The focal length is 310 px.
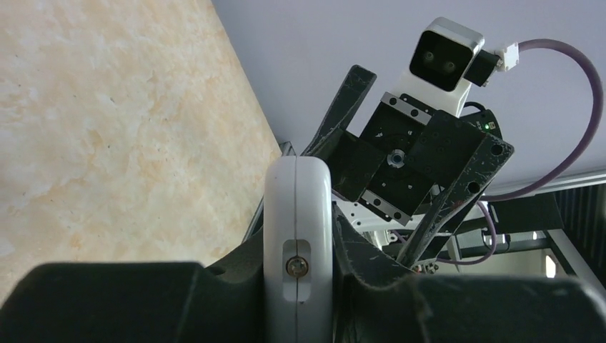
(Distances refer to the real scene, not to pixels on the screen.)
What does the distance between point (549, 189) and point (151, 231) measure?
3.032 ft

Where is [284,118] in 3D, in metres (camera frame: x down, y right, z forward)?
(-0.143, -0.063, 0.831)

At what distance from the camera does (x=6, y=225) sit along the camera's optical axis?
0.818 feet

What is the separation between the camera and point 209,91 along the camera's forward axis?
56.2 cm

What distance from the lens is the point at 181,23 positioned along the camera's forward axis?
1.721ft

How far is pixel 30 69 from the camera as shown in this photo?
291 mm

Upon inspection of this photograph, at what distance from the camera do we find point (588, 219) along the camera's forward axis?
358.8cm

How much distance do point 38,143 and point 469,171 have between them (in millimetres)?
371

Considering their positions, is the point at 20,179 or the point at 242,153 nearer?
the point at 20,179

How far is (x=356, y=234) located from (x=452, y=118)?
16.4cm

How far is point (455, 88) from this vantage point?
0.243 metres

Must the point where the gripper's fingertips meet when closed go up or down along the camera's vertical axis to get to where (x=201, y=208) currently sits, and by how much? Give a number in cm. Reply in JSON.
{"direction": "down", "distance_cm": 3.7}

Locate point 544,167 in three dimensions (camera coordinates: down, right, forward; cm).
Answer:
(-1.0, 61.0, 78.9)

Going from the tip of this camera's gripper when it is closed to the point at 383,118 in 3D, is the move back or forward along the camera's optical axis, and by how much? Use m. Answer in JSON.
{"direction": "forward", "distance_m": 0.115}

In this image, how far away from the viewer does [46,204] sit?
27.9 centimetres

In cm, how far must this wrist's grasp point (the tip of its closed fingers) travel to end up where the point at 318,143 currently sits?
8.0

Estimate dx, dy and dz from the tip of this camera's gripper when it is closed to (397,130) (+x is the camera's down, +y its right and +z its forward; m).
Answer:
(-0.054, 0.076, 0.111)

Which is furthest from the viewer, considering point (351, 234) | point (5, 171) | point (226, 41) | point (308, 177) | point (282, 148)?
point (282, 148)

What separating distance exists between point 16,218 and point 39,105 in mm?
109

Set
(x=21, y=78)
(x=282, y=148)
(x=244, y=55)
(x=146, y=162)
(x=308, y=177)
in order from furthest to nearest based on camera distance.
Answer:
1. (x=282, y=148)
2. (x=244, y=55)
3. (x=146, y=162)
4. (x=21, y=78)
5. (x=308, y=177)

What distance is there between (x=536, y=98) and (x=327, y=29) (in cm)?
50.1

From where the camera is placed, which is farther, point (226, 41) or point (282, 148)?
point (282, 148)

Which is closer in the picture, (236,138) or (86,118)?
(86,118)

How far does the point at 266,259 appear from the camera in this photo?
7.6 centimetres

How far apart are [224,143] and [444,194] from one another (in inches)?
17.64

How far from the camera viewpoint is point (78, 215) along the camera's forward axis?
303mm

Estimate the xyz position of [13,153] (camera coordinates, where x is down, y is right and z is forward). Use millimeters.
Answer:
(-16, -255, 265)
